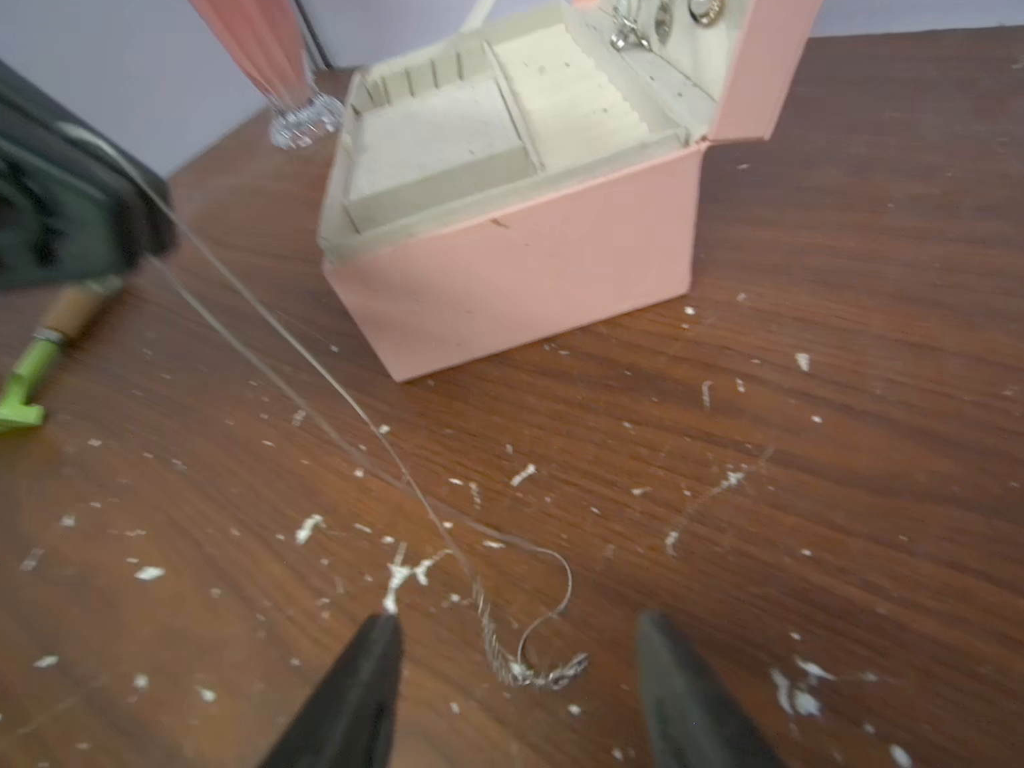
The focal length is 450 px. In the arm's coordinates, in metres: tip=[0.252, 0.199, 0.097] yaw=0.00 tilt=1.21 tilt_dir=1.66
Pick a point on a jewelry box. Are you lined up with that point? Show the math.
Jewelry box: pixel (509, 209)
Where the gripper would land if lowered vertically: (561, 697)
Offset right in the picture: about 0.003 m
Offset up in the picture: about 0.160 m
Picture right, in the arm's axes = (cos(yaw), sin(yaw)) = (cos(0.00), sin(0.00)) = (1.000, 0.000)
Picture up, in the arm's axes = (-sin(yaw), cos(yaw)) = (0.000, 1.000)
Move = offset right * picture right + offset up * picture up = 0.003 * (1.000, 0.000) + 0.160 * (0.000, 1.000) = (0.003, 0.160) m
New position = tip + move = (0.252, 0.199) + (0.003, 0.160) = (0.255, 0.359) m
Length of the move = sqrt(0.003^2 + 0.160^2) = 0.160 m
Lined up (within 0.02 m)? 0.160 >= 0.02, so no
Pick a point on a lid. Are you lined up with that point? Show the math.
Lid: pixel (740, 54)
Where the gripper would land if lowered vertically: (561, 697)
Offset right in the picture: about 0.101 m
Offset up in the picture: about 0.173 m
Picture right, in the arm's axes = (cos(yaw), sin(yaw)) = (cos(0.00), sin(0.00)) = (1.000, 0.000)
Picture up, in the arm's axes = (-sin(yaw), cos(yaw)) = (0.000, 1.000)
Move = offset right * picture right + offset up * picture up = 0.101 * (1.000, 0.000) + 0.173 * (0.000, 1.000) = (0.101, 0.173) m
New position = tip + move = (0.252, 0.199) + (0.101, 0.173) = (0.353, 0.372) m
Length of the move = sqrt(0.101^2 + 0.173^2) = 0.200 m
Lined up (within 0.02 m)? 0.200 >= 0.02, so no
